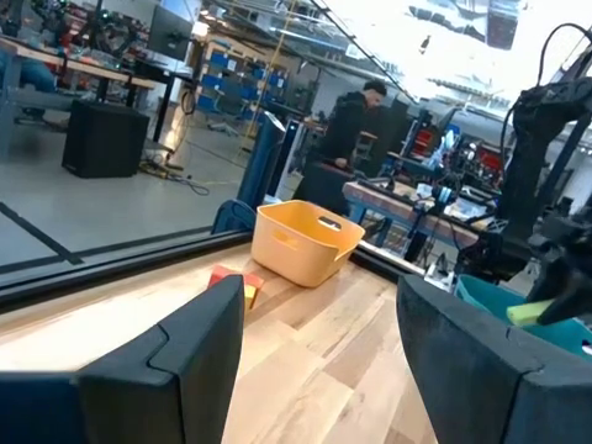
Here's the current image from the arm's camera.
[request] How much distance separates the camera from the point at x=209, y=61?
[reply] Around 189.9in.
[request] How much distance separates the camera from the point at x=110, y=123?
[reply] Around 126.9in.
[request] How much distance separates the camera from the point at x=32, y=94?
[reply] Around 119.7in.
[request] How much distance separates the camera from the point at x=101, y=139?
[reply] Around 126.5in.
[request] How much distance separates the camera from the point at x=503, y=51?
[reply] Around 166.8in.
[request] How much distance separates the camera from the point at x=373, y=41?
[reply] Around 183.8in.
